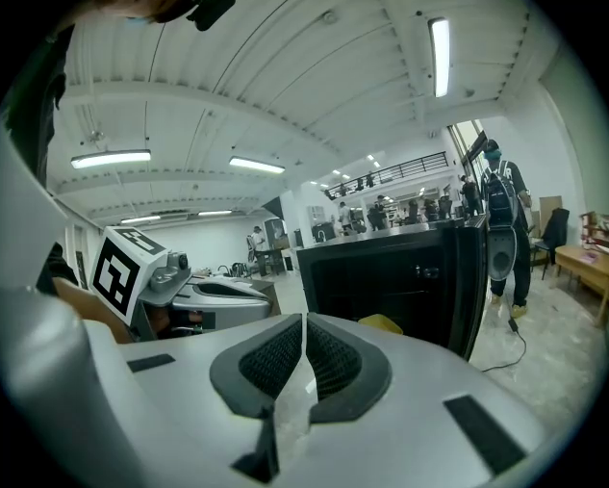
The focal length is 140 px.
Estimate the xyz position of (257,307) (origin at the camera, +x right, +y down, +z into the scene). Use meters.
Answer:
(-0.051, 0.069, 0.146)

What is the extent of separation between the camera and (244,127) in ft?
5.811

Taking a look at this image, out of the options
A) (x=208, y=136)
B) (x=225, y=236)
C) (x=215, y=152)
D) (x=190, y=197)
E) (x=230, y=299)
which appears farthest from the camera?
(x=225, y=236)

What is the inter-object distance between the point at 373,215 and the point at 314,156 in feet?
7.053

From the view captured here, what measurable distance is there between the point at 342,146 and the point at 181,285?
3.711 metres

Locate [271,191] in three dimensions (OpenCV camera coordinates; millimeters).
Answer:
(-1104, -1790, 4682)

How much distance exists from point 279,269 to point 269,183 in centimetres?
276.4

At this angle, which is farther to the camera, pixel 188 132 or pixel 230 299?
pixel 188 132

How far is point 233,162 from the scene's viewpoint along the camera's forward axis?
7.034 ft

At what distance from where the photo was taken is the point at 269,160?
2.942 metres

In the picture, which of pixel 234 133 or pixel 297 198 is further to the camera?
pixel 297 198

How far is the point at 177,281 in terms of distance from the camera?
129 millimetres

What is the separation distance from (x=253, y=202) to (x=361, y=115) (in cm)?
442.9

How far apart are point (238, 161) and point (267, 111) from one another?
0.953 metres

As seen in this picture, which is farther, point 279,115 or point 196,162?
point 196,162

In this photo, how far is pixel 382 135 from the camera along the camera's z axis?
250.2 cm

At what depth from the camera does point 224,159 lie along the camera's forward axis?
244.1 centimetres

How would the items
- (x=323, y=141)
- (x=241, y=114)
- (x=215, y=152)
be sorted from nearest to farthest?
1. (x=241, y=114)
2. (x=215, y=152)
3. (x=323, y=141)

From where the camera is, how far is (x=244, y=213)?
541.5 centimetres

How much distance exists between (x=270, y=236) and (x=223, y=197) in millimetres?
2087

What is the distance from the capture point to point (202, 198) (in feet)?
12.912

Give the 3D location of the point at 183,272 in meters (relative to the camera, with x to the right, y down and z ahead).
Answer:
(-0.147, 0.035, 0.145)

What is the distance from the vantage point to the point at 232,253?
4.962 metres
